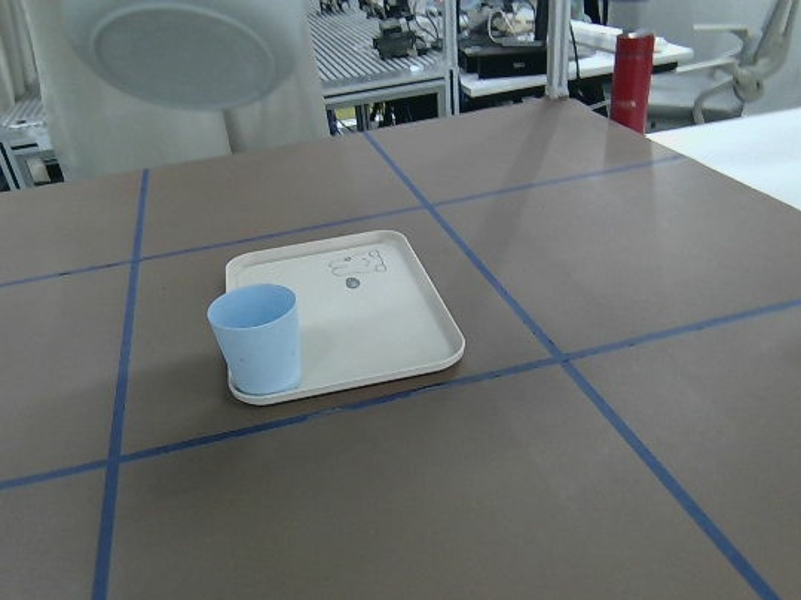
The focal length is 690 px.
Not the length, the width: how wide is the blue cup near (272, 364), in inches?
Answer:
2.7 in.
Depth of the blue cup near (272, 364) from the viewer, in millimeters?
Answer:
591 mm.
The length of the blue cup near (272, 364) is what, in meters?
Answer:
0.098 m.
